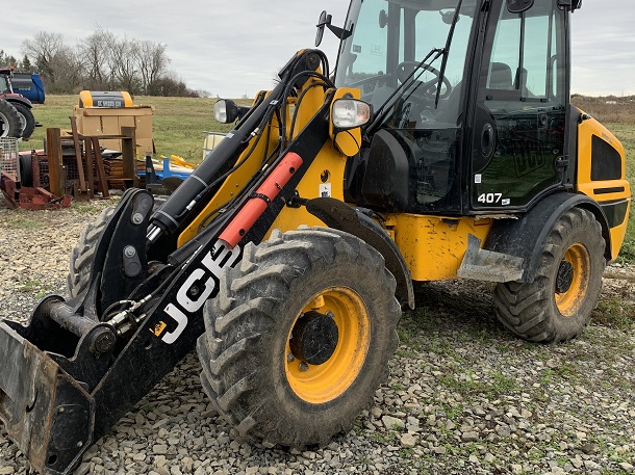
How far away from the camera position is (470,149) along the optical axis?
4388mm

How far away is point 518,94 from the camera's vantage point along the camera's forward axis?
467 cm

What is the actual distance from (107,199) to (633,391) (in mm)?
9118

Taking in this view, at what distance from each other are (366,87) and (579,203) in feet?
6.12

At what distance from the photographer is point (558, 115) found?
16.5ft

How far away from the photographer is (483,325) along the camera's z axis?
213 inches

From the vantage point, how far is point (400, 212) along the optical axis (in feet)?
15.0

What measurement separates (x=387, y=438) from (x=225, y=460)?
878 millimetres

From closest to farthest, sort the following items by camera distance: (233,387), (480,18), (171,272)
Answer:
(233,387) < (171,272) < (480,18)

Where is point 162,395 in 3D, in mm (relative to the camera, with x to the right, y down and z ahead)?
(-896, 916, 3923)

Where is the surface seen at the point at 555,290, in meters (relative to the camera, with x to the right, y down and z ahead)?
(1.81, 0.40, 5.03)

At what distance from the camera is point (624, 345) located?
5.11 meters

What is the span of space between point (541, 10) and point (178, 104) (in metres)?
40.9

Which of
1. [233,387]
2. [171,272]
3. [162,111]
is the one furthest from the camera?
[162,111]

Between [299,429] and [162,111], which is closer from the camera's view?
[299,429]

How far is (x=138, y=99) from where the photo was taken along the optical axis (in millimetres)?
46936

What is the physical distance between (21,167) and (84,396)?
30.7 ft

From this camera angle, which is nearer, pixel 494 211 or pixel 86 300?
pixel 86 300

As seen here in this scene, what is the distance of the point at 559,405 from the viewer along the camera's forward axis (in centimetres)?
408

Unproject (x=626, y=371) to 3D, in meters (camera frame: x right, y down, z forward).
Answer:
(2.17, 0.94, 4.65)

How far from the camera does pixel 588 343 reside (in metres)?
5.15

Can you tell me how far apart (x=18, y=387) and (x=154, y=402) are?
896 mm
